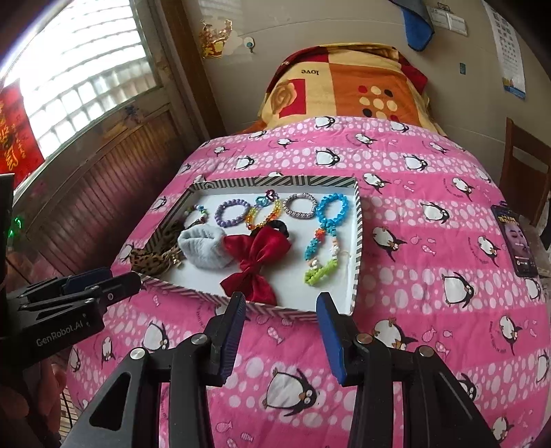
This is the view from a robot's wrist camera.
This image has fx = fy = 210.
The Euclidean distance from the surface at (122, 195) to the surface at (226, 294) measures 19.9 inches.
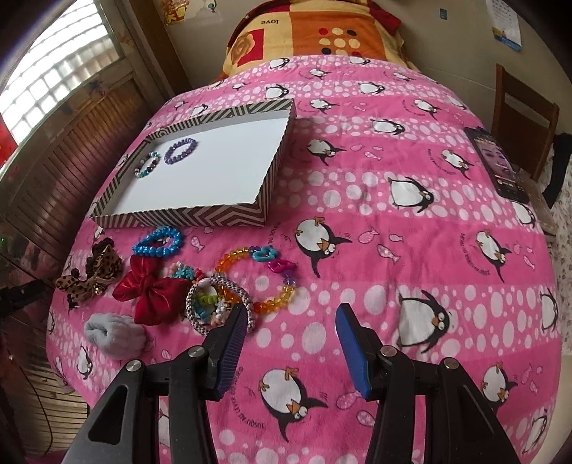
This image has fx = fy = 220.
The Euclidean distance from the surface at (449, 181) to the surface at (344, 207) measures 5.7 inches.
